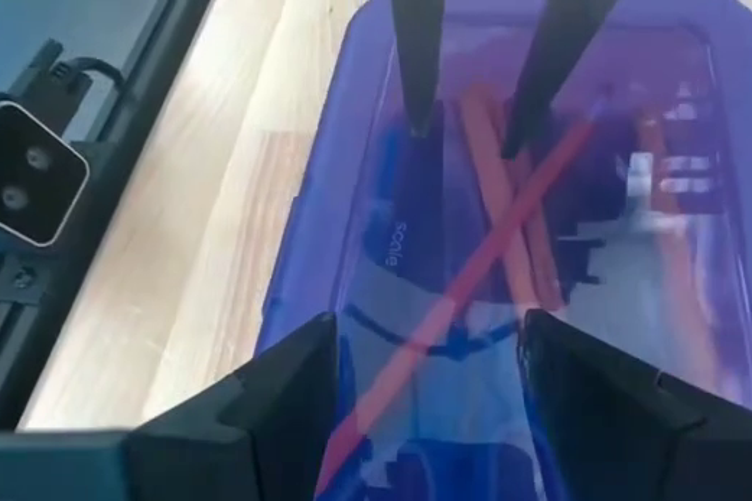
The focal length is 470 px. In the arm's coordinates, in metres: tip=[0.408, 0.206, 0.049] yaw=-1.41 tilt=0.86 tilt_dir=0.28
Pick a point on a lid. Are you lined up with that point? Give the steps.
Lid: pixel (745, 217)
Where the gripper would land if lowered vertically: (449, 384)
Error right in the image ~ 0.108 m
Error up in the image ~ 0.055 m
Image right, in the arm's axes = (cos(yaw), sin(yaw)) = (cos(-1.41), sin(-1.41)) = (0.160, -0.987)
Image up, in the arm's axes = (-sin(yaw), cos(yaw)) = (0.987, 0.160)
Move = error right * image right + error up * image up = 0.108 * (0.160, -0.987) + 0.055 * (0.987, 0.160) = (0.072, -0.098) m
Target = tip + move = (0.408, 0.206) + (0.072, -0.098) = (0.480, 0.108) m
Distance to move = sqrt(0.072**2 + (-0.098)**2) = 0.122 m
Lined up (within 0.02 m)? 0.122 >= 0.02, so no
